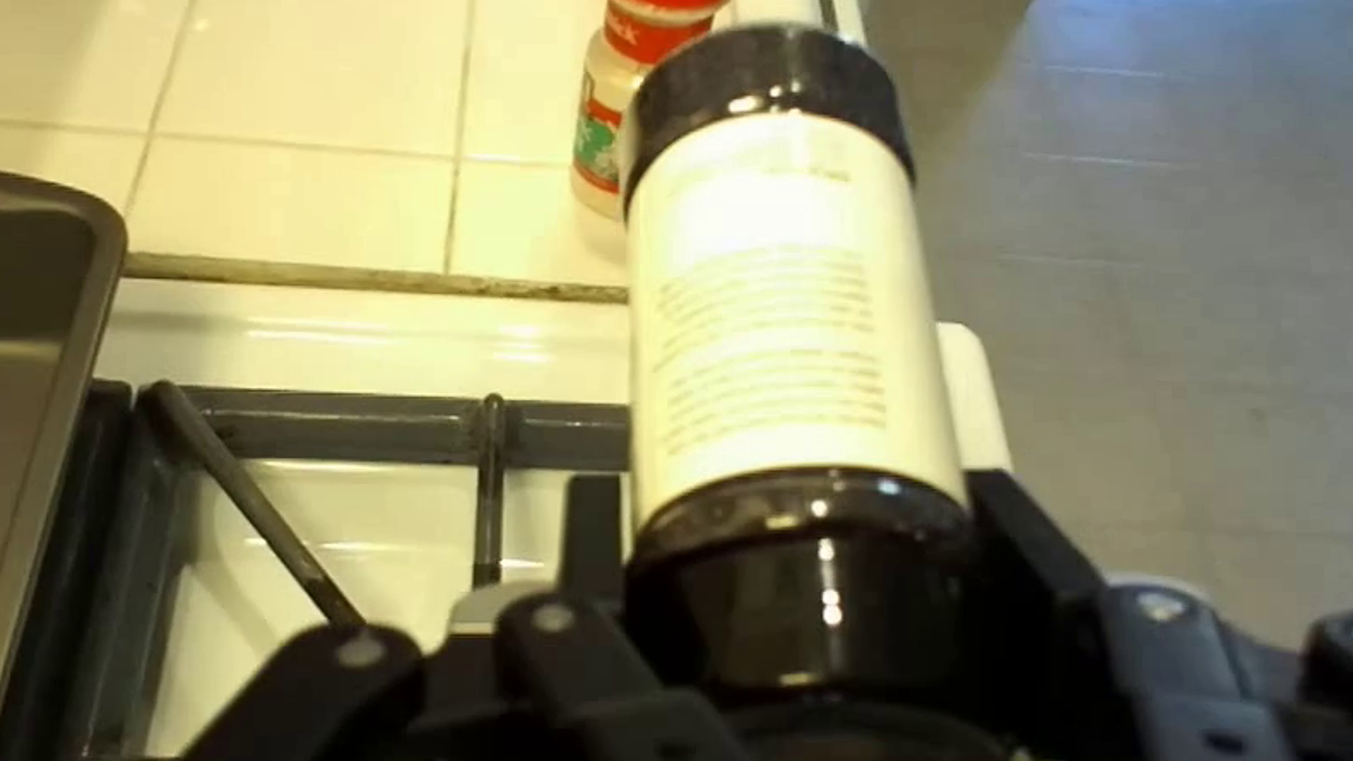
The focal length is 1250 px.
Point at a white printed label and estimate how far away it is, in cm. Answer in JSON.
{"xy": [789, 380], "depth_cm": 15.0}
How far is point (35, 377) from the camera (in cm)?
36.9
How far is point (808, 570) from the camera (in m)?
0.134
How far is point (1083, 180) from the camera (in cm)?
188.1
